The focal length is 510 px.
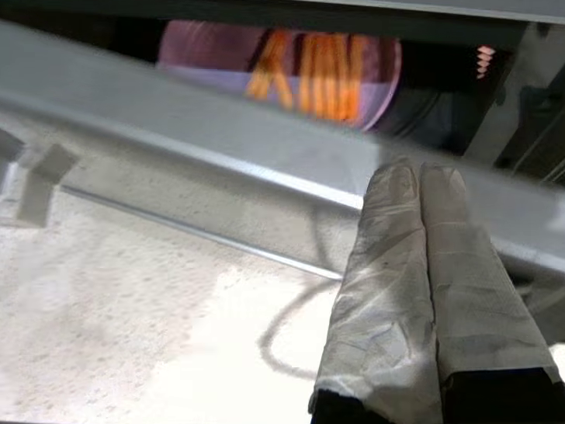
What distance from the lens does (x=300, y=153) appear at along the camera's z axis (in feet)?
0.608

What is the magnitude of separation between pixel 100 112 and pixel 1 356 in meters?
0.367

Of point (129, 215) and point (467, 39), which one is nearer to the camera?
point (467, 39)

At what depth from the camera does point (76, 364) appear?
0.473 meters

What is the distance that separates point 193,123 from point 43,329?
361 millimetres

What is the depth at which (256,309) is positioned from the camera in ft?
1.525

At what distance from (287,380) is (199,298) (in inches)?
4.22

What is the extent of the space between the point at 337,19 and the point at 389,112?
0.212 metres

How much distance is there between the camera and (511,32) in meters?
0.212

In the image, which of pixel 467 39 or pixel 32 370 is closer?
pixel 467 39

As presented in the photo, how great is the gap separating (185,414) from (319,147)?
344 millimetres

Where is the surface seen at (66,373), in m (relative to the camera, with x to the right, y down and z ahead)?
(-0.183, 0.140, 0.472)

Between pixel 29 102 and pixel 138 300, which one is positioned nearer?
pixel 29 102

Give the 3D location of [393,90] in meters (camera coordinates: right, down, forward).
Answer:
(0.094, -0.103, 0.415)

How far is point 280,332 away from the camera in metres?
0.457

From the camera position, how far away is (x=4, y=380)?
1.577ft

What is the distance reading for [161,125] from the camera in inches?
7.92

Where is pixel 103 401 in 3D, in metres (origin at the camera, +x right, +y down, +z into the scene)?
(-0.150, 0.162, 0.462)

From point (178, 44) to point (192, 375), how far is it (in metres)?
0.286

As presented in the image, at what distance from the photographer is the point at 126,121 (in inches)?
8.02

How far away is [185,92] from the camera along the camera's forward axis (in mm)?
202
